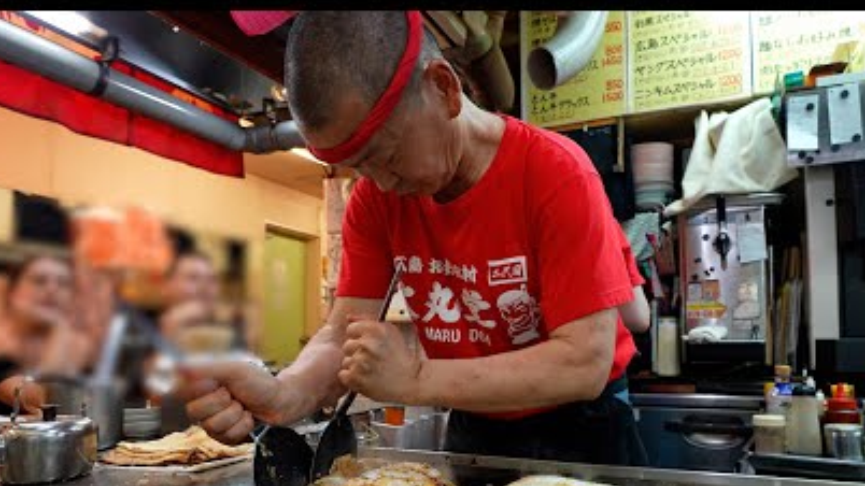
Find the distance between the red headband at (x=384, y=99) and the camera. Round it. Answer: 0.74 meters
Distance of the red headband at (x=384, y=99) relative to the spot at (x=618, y=448)? Round it. Answer: 0.58 meters
Work out how far the spot at (x=491, y=248) is from the spot at (x=536, y=450). Round it. Answer: 0.30 meters
